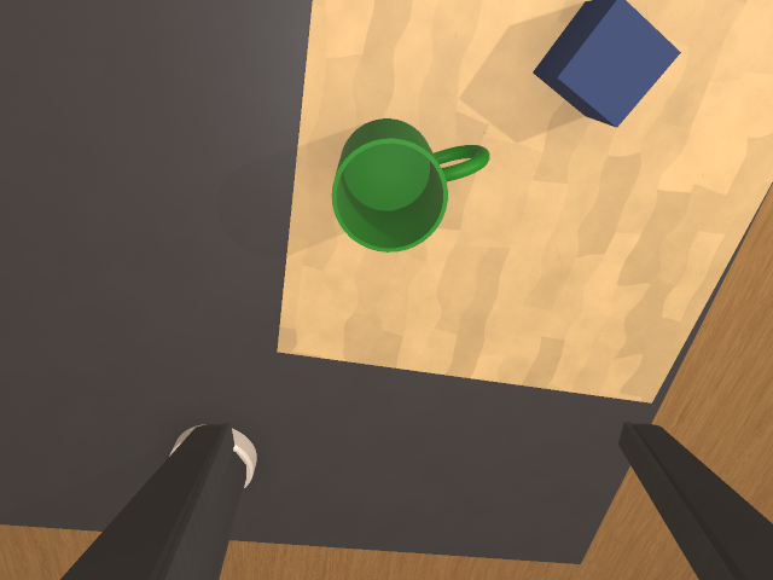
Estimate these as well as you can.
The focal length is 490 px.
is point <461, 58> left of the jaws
no
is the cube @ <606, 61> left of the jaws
no
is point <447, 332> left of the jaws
no
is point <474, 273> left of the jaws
no
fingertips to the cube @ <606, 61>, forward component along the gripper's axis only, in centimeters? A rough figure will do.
27 centimeters
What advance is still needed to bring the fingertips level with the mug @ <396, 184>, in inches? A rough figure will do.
13 inches
